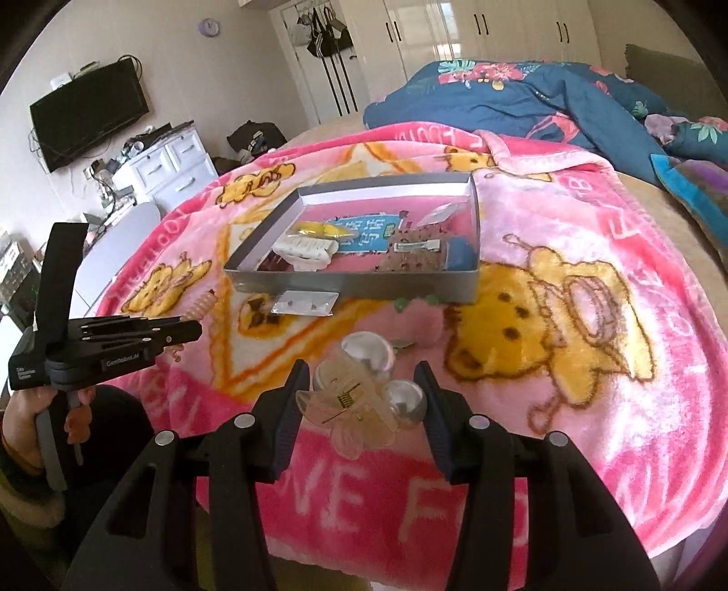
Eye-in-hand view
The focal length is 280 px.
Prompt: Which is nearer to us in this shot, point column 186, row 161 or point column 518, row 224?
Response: point column 518, row 224

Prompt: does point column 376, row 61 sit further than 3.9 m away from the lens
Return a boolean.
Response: False

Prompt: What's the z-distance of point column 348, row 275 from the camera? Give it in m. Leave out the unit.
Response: 0.26

